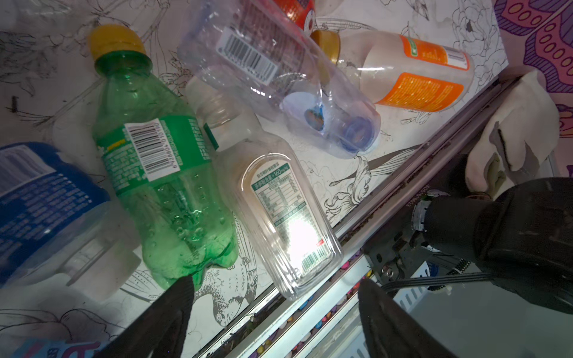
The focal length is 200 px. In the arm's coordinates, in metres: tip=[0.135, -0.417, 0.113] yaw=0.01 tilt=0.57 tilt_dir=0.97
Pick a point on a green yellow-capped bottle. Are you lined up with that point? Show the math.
Green yellow-capped bottle: pixel (161, 174)
Where the gripper would land: (239, 230)
Gap right in the image: about -0.055 m
Gap up in the image: about 0.052 m
Image right, in the arm's axes = (cos(yaw), sin(yaw)) = (cos(0.01), sin(0.01)) = (1.000, 0.010)
Image up, in the arm's axes = (-sin(yaw), cos(yaw)) = (-0.010, 1.000)
Move = gap right * image right + gap up * image up = -0.055 * (1.000, 0.010) + 0.052 * (-0.010, 1.000) = (-0.056, 0.051) m
Goal = tip + move = (0.135, -0.417) + (-0.056, 0.051) = (0.079, -0.366) m
Length of the move = sqrt((-0.056)^2 + 0.051^2) = 0.076 m
Lined up (within 0.02 m)? 0.076 >= 0.02, so no
